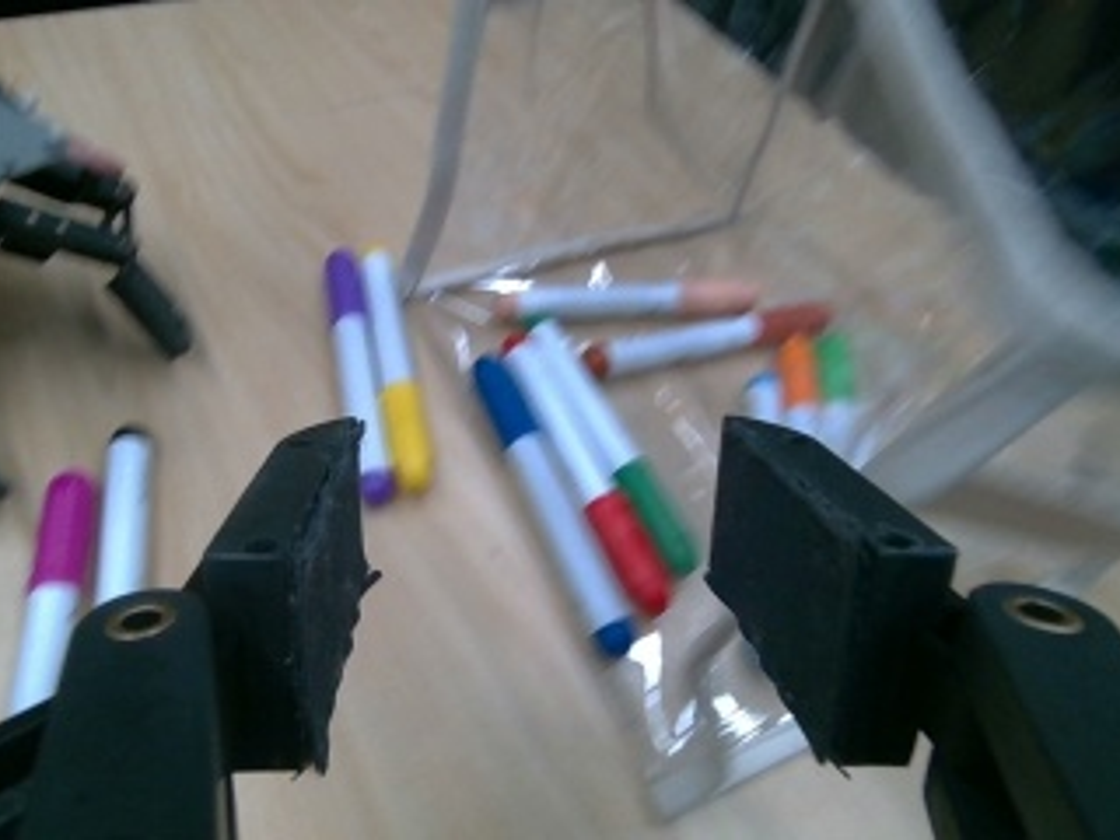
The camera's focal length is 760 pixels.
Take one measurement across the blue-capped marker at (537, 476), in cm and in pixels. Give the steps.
Actual size ≈ 13.1 cm
Opposite edges: (480, 362), (626, 654)
Size in pixels = √((626 - 480)² + (654 - 362)²) = 326 px
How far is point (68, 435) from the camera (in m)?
0.297
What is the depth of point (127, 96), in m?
0.437
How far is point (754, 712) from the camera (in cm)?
26.1
